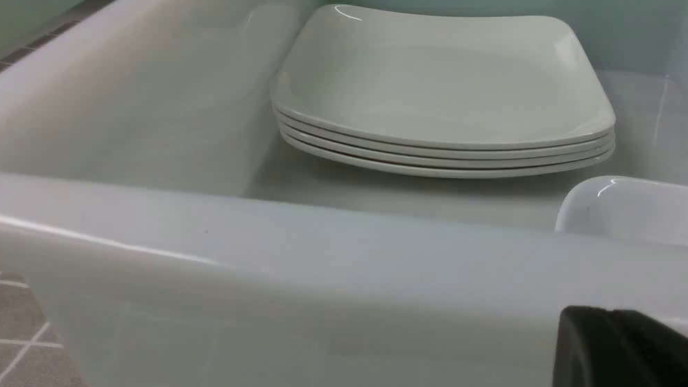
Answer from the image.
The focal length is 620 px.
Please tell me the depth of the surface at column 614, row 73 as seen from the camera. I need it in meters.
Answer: 0.584 meters.
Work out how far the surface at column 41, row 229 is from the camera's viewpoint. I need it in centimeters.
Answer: 15.7 centimeters.
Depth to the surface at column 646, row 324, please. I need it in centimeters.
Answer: 10.4 centimeters.
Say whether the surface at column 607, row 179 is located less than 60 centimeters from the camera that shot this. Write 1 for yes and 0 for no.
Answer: 1
